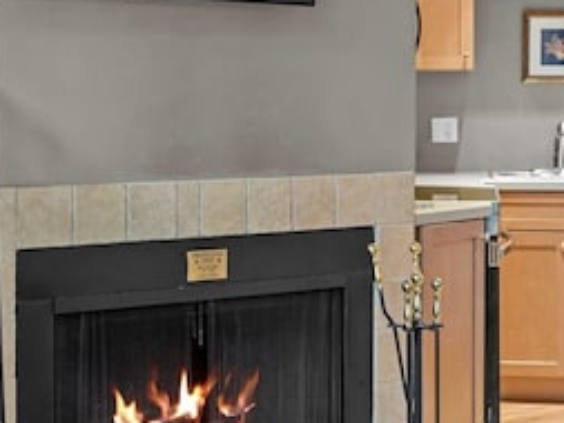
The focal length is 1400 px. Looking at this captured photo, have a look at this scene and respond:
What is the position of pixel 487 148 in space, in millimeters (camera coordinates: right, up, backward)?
(950, 295, -6488)

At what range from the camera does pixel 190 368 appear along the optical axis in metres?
3.63

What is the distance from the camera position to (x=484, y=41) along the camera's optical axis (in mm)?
6436

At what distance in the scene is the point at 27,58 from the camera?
3.25 meters

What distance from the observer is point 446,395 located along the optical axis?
14.1ft

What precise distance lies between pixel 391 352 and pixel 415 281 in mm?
399

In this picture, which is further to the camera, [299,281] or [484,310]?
[484,310]

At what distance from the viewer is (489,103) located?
6465 mm

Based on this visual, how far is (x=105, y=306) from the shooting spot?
134 inches

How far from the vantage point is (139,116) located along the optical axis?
136 inches

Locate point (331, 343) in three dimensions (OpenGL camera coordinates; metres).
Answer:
(0.13, -0.36, -3.90)

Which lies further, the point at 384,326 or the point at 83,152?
the point at 384,326

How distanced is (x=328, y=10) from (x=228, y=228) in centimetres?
68

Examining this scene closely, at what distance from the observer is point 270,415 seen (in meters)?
3.81

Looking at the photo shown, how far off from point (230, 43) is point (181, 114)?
0.24 meters

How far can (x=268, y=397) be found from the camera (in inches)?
150

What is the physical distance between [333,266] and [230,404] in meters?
0.47

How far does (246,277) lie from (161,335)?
10.7 inches

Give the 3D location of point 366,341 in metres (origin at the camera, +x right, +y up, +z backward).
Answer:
(0.24, -0.36, -3.93)

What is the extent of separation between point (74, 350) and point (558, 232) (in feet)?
9.61
